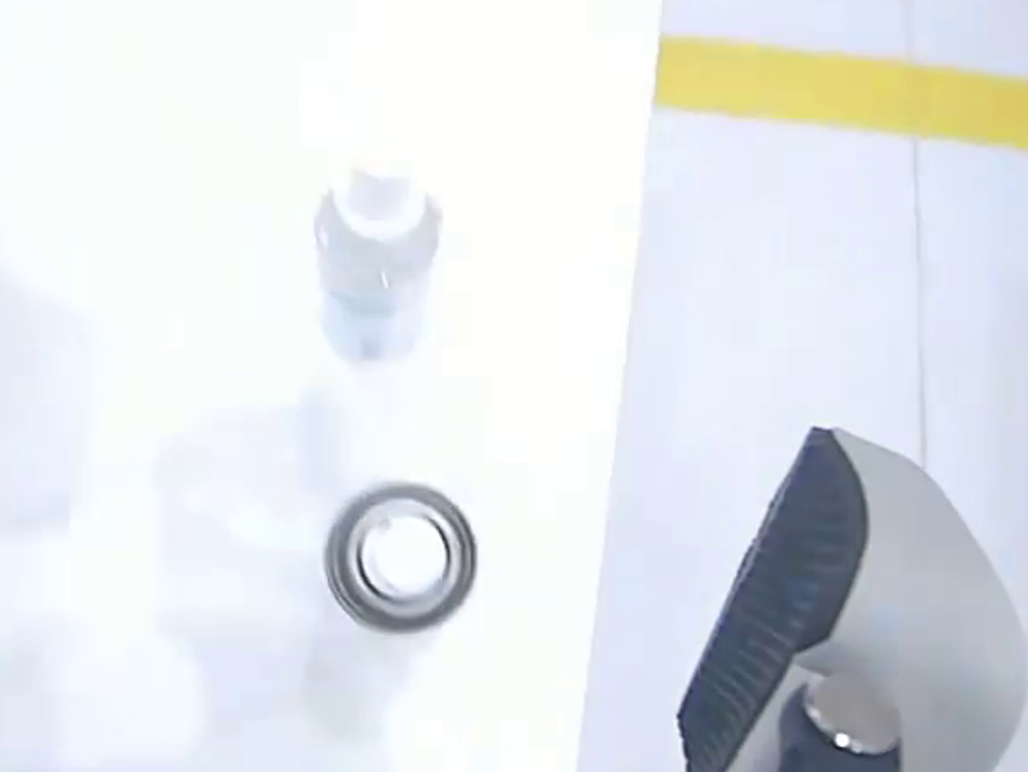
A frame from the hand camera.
**Question:** i need the depth for the can
1. 33 centimeters
2. 115 centimeters
3. 62 centimeters
4. 212 centimeters
**Answer:** 1

**Question:** Let me know whether the can exceeds 3.1 centimeters in width.
1. No
2. Yes
**Answer:** 2

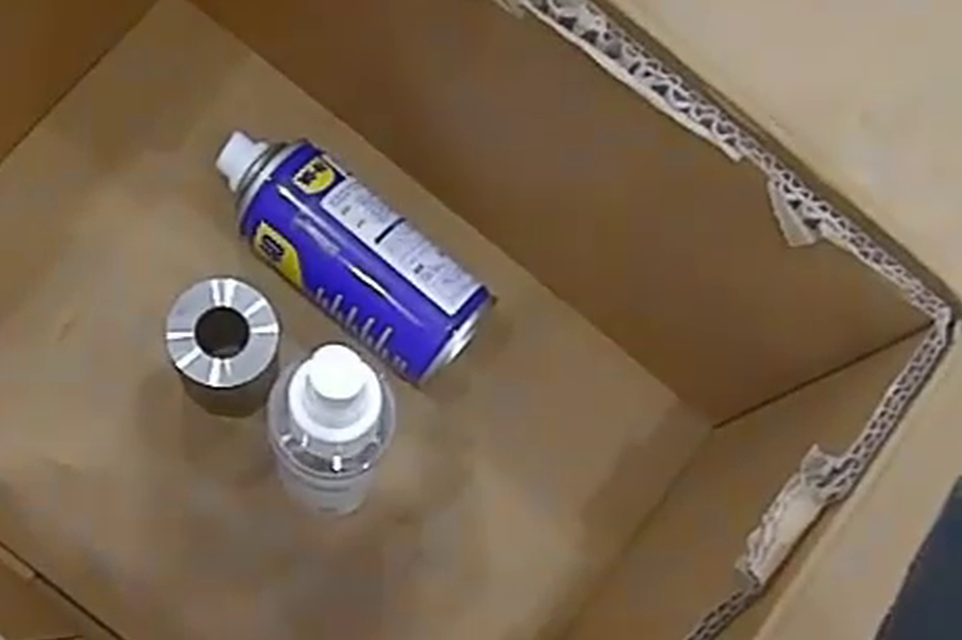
**Question:** i need the depth for the blue spray can
1. 20 centimeters
2. 117 centimeters
3. 65 centimeters
4. 36 centimeters
**Answer:** 4

**Question:** Let me know whether the blue spray can exceeds 7 centimeters in width.
1. Yes
2. No
**Answer:** 2

